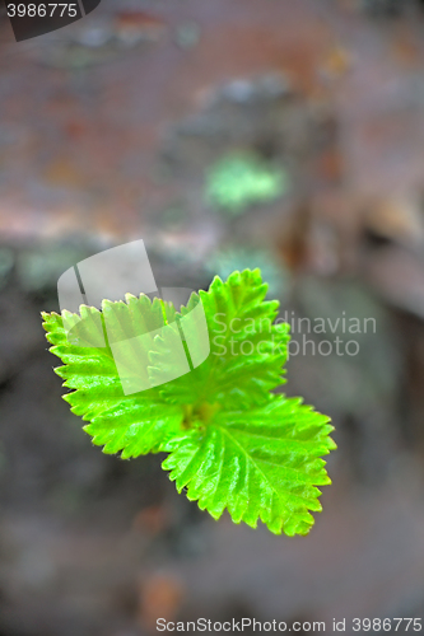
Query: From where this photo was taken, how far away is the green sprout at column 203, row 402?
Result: 8.2 cm
